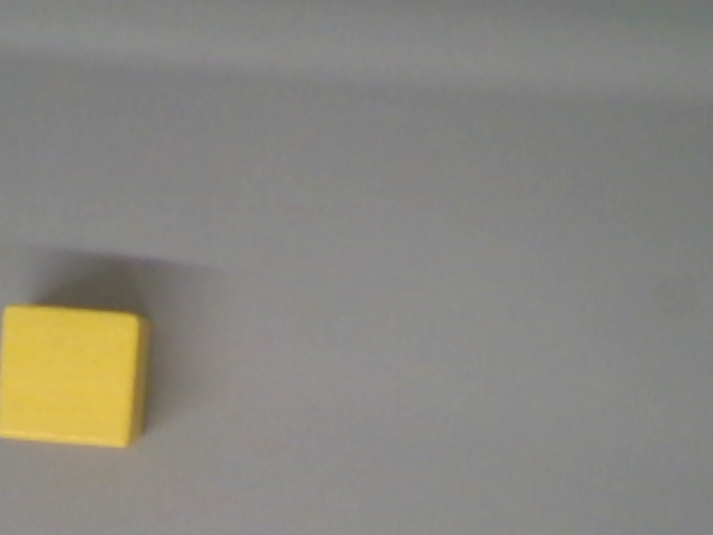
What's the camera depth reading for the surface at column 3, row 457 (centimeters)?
Around 48.6cm.
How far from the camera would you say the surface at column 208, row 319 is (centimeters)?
About 49.2cm from the camera.
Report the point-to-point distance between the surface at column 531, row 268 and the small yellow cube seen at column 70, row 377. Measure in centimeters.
The distance is about 16.5cm.
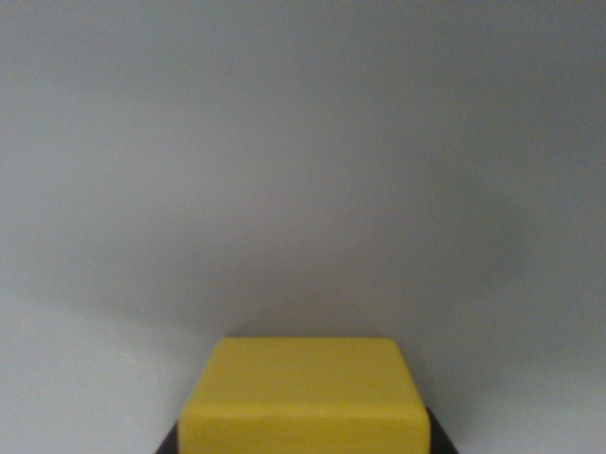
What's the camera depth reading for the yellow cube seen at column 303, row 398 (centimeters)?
Around 10.4cm.
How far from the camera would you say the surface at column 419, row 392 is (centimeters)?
About 14.3cm from the camera.
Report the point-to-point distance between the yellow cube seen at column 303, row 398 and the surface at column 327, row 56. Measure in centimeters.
The distance is about 7.6cm.
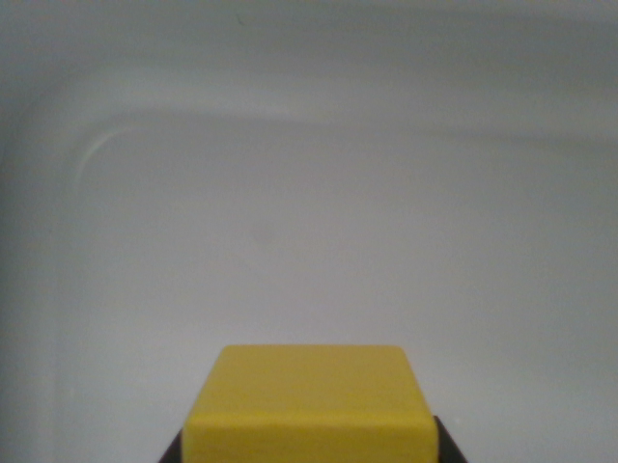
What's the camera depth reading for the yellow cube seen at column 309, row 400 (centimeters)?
Around 10.5cm.
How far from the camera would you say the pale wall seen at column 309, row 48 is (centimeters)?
About 33.2cm from the camera.
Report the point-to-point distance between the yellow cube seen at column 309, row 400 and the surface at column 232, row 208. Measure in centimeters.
The distance is about 25.3cm.
